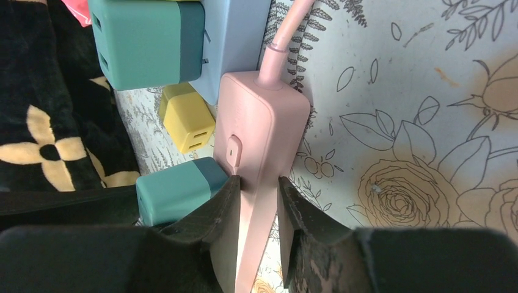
[request] Would it be incorrect to say the small teal cube-shaped plug at (148, 30) sits farther from the lens than the yellow plug at (184, 113)?
[reply] Yes
[request] Tearing strips off a print of this image starting at its top, which of the small teal cube-shaped plug at (148, 30) or the yellow plug at (184, 113) is torn away first?
[reply] The small teal cube-shaped plug
[request] Suppose a robot drags the lighter teal plug at (177, 188) a little to the left. Relative to the image, is that away from the centre or toward the centre?
[reply] Away from the centre
